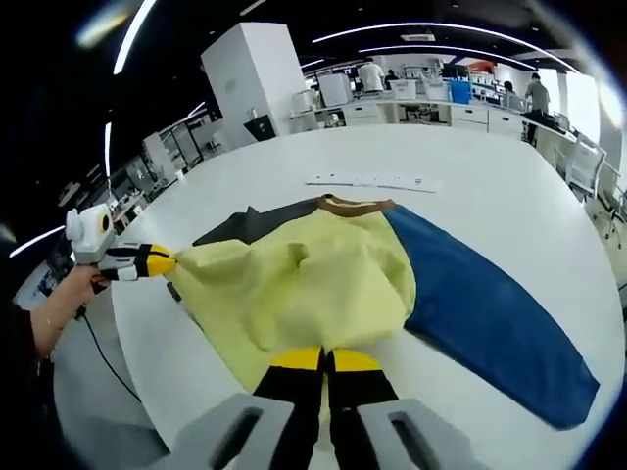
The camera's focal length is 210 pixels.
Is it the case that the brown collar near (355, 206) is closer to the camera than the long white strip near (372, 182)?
Yes.
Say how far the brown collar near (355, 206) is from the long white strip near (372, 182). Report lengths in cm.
10.0 cm.
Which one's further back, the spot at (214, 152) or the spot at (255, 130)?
The spot at (214, 152).
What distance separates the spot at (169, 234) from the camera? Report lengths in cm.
53.2 cm.
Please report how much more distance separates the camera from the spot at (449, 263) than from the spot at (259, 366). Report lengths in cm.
3.5 cm.
